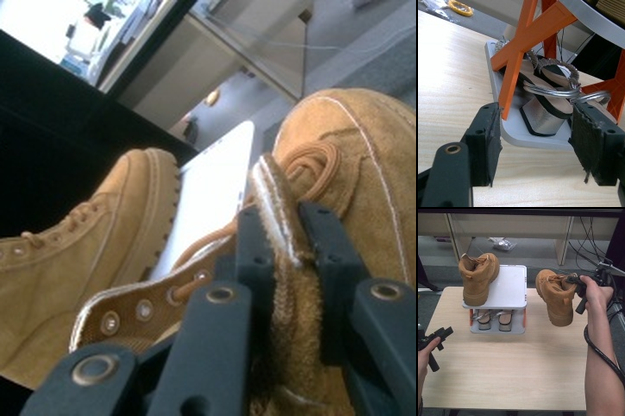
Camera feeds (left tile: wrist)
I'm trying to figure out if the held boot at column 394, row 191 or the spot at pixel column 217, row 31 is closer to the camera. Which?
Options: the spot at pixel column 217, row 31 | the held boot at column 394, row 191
the held boot at column 394, row 191
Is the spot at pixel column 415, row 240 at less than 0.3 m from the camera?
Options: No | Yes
Yes
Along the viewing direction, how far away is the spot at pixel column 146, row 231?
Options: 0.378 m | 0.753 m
0.378 m
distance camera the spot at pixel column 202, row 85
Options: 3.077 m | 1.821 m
1.821 m
